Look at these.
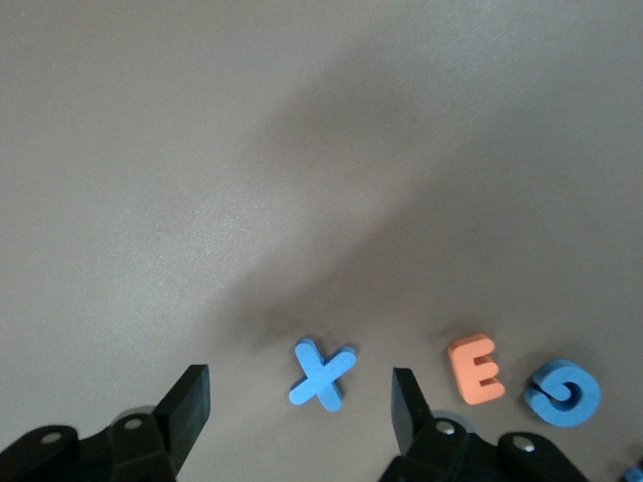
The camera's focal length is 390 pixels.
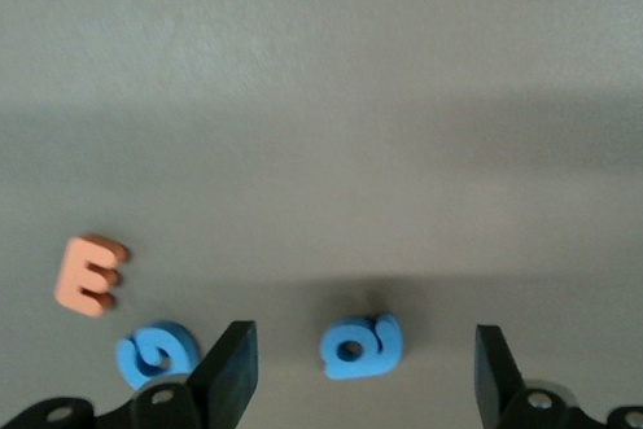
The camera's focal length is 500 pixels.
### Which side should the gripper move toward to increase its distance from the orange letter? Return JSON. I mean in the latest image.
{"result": "right"}

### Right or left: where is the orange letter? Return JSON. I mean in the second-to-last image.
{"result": "right"}

